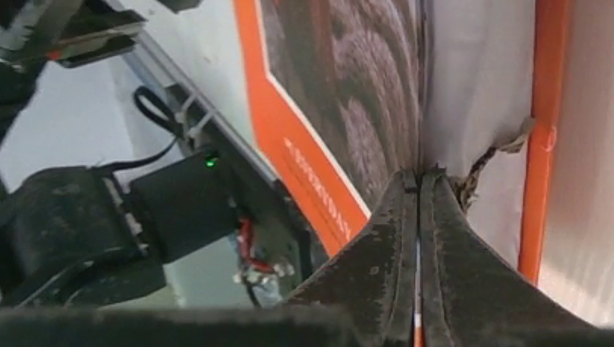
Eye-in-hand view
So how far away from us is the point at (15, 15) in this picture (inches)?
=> The range from the camera to the point at (15, 15) is 8.6 inches.
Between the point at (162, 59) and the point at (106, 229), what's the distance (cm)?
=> The point at (162, 59) and the point at (106, 229) are 17.0 centimeters apart.
